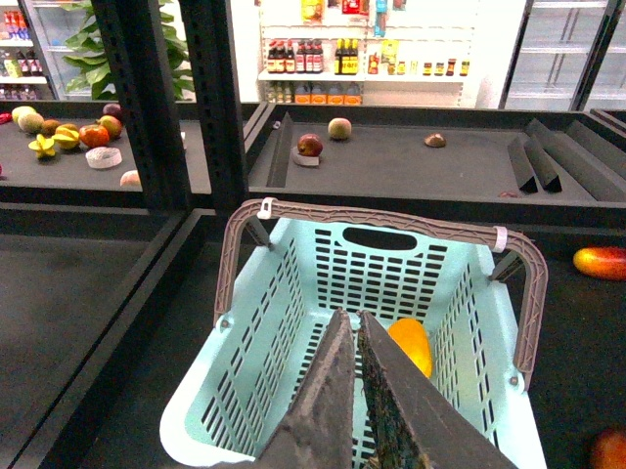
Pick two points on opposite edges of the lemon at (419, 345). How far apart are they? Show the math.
Physical size ≈ 7.3 cm
Endpoints: (398, 320), (432, 361)
Size in the image = √((432 − 398)² + (361 − 320)²) = 53 px
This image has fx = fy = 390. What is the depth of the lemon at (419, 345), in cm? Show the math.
Depth = focal length × physical size ÷ size in the image = 390 × 7.3 ÷ 53 = 53.7 cm
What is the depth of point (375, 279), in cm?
59.7
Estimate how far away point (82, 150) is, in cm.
132.0
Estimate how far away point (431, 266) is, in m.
0.568
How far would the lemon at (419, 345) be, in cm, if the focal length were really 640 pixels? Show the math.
Depth = focal length × physical size ÷ size in the image = 640 × 7.3 ÷ 53 = 88.2 cm
